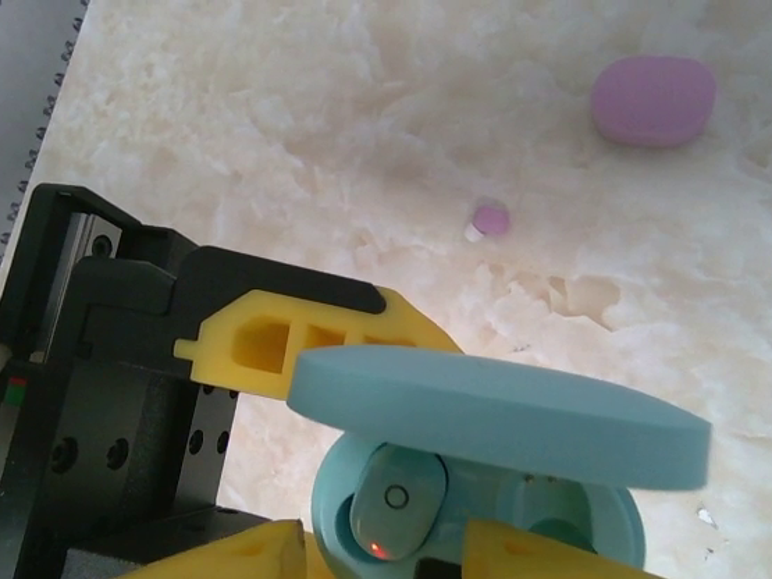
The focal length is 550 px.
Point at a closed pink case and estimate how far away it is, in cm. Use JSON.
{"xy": [653, 99], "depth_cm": 27.7}
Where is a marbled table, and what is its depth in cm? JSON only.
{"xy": [354, 112], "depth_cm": 38.0}
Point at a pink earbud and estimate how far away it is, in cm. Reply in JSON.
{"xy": [490, 219], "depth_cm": 32.2}
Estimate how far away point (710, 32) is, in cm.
29.2
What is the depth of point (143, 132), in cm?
46.5
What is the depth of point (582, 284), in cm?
31.0
